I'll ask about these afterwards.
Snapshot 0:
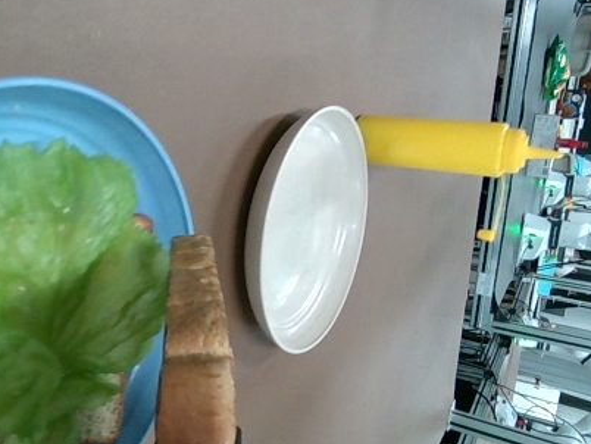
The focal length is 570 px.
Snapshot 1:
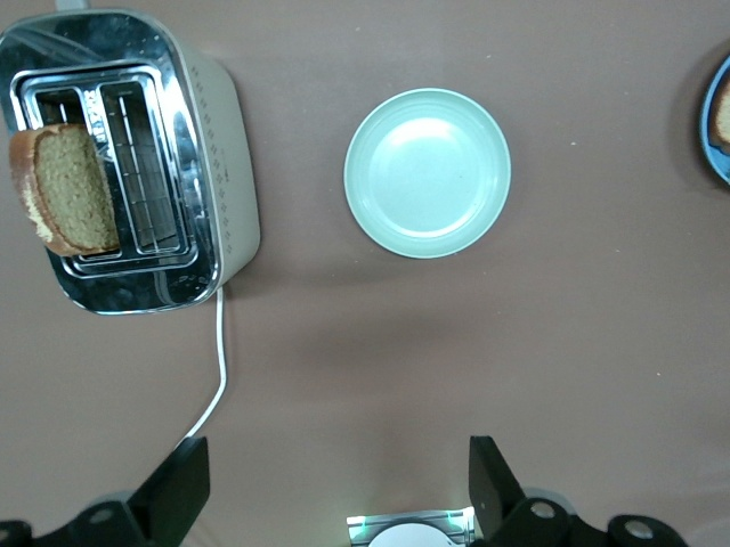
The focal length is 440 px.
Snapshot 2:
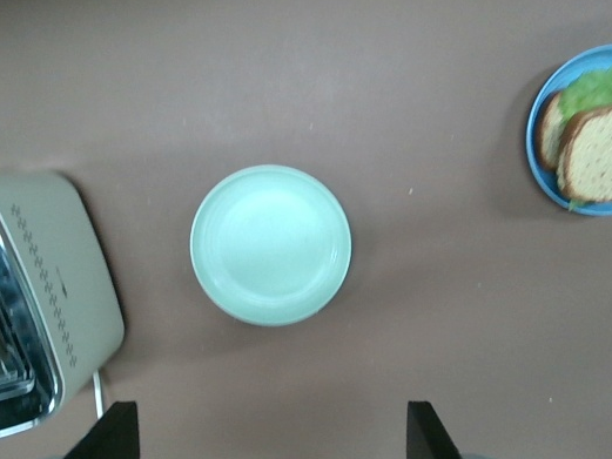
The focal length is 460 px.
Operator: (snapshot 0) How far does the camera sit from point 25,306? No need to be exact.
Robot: roughly 199 millimeters
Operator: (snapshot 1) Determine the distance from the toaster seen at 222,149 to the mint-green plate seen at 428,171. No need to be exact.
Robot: roughly 245 millimeters
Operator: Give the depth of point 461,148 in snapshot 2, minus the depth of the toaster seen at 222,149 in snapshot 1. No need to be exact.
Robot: 146 millimeters
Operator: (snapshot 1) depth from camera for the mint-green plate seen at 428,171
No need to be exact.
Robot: roughly 544 millimeters
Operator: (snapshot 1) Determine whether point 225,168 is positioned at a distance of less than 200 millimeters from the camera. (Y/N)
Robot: N
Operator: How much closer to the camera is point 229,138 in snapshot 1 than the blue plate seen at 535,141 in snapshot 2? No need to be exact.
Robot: 108 millimeters
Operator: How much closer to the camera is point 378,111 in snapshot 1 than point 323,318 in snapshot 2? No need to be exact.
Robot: 93 millimeters
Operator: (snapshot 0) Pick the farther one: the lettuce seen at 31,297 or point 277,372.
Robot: point 277,372
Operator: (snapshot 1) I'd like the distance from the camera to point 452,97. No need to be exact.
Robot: roughly 507 millimeters
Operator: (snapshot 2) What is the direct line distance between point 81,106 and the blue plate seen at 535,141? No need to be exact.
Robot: roughly 559 millimeters
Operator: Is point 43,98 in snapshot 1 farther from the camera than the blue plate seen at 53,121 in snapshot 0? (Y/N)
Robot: Y
